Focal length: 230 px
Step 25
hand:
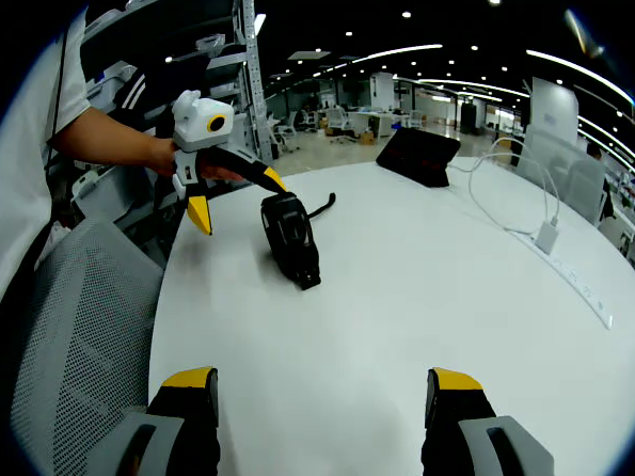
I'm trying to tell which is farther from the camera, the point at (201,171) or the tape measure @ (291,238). The point at (201,171)
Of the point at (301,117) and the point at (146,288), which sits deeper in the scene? The point at (301,117)
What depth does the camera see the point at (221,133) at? 0.27 metres
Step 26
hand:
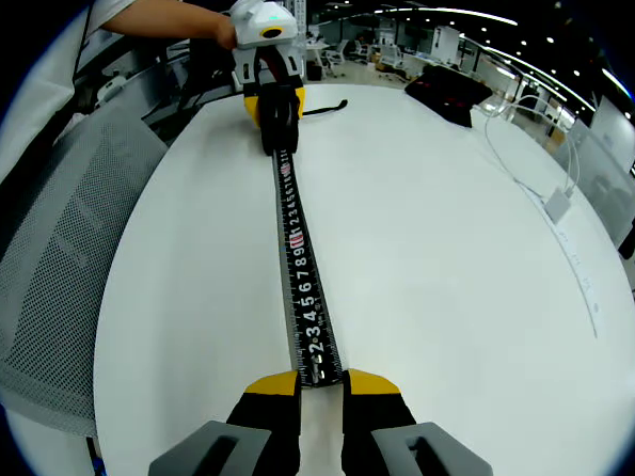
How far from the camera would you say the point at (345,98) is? 0.42 metres
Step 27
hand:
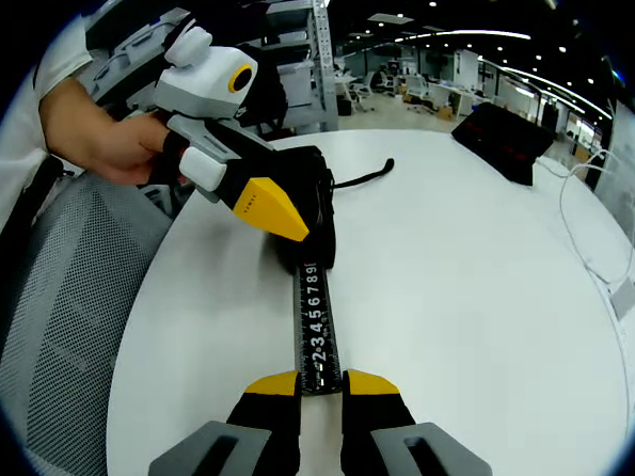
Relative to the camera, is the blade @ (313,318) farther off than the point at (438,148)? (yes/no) No
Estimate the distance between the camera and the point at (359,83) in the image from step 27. 4.05 metres
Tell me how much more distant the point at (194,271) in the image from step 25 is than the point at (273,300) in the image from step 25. 0.06 metres
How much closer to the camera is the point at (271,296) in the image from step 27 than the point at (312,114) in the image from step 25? 4.71 metres
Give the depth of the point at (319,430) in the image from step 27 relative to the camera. 0.10 metres
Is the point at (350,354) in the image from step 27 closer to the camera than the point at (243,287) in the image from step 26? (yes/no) Yes
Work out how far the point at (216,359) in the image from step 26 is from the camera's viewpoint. 0.12 metres
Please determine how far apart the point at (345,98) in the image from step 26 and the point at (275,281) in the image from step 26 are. 0.43 metres
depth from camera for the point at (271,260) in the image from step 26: 0.17 metres
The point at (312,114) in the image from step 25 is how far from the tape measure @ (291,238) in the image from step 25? 5.53 metres
